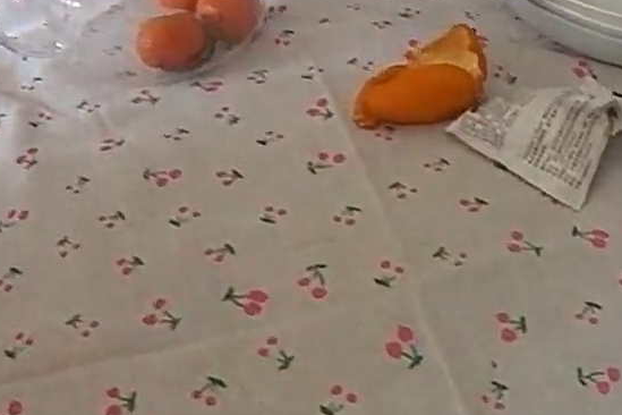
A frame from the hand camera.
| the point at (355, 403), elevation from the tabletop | 0 in |
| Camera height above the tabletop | 9 in |
